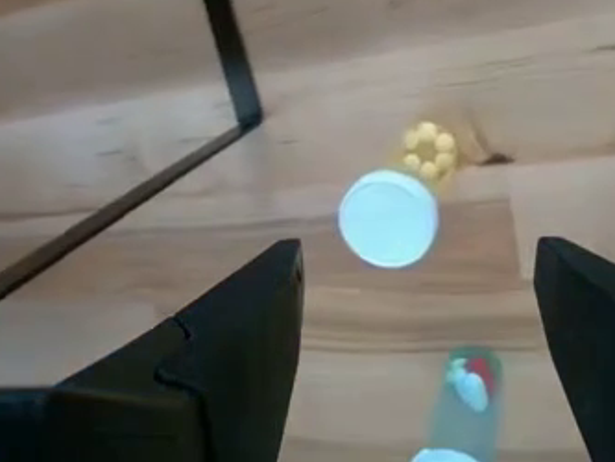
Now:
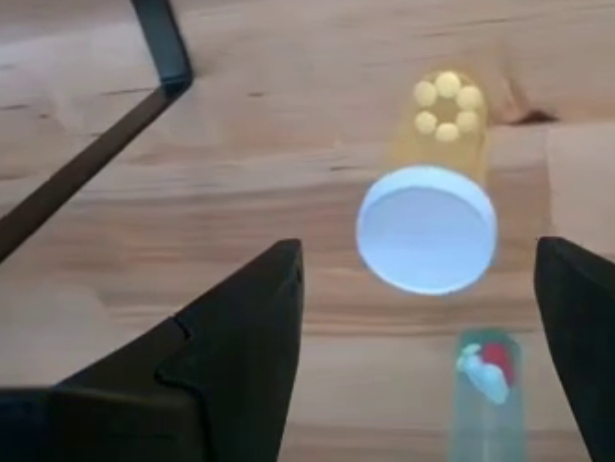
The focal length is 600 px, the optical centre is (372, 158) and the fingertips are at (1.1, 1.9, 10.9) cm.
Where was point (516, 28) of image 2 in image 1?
[476, 89]
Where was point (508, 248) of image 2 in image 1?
[487, 271]
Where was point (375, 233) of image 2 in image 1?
[354, 217]
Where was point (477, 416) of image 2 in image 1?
[457, 416]
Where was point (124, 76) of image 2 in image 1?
[197, 126]
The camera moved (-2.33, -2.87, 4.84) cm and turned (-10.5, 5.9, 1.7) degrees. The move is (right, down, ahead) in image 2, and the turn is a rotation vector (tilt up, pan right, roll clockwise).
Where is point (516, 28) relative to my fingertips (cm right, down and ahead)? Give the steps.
In image 1: (476, 89)
Lens distortion: small
With the camera's turn undone = (476, 89) rotated by (10.5, -5.9, -1.7) degrees = (412, -27)
Parallax in x = 412 - 516 = -104 px
Pixels from centre = 412 - 372 = 40 px
Depth = (focal length × move right - pixels from centre × move ahead) / parallax = (600 × (-2.33) - 40 × 4.84) / (-104) = (-1398 - 193.6) / (-104) = -1591.6 / (-104) = 15.3 cm
Right of the camera = (x - centre x) × depth / focal length = (516 - 372) × 15.3 / 600 = 3.7 cm
Down from the camera = (y - centre y) × depth / focal length = (28 - 158) × 15.3 / 600 = -3.3 cm
Offset = (right, down, depth) - fingertips = (3.7, -3.3, 15.3) - (1.1, 1.9, 10.9) = (2.6, -5.2, 4.4) cm
Between the fingers? no
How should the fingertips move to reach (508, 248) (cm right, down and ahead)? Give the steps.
In image 1: (487, 271)
Lens distortion: small
With the camera's turn undone = (487, 271) rotated by (10.5, -5.9, -1.7) degrees = (424, 156)
Parallax in y = 156 - 248 = -92 px
Pixels from centre = 156 - 158 = -2 px
Depth = (focal length × move down - pixels from centre × move ahead) / parallax = (600 × (-2.87) - (-2) × 4.84) / (-92) = (-1722 - (-9.68)) / (-92) = -1712.32 / (-92) = 18.6 cm
Right of the camera = (x - centre x) × depth / focal length = (508 - 372) × 18.6 / 600 = 4.2 cm
Down from the camera = (y - centre y) × depth / focal length = (248 - 158) × 18.6 / 600 = 2.8 cm
Offset = (right, down, depth) - fingertips = (4.2, 2.8, 18.6) - (1.1, 1.9, 10.9) = (3.1, 0.9, 7.7) cm
Between the fingers? no
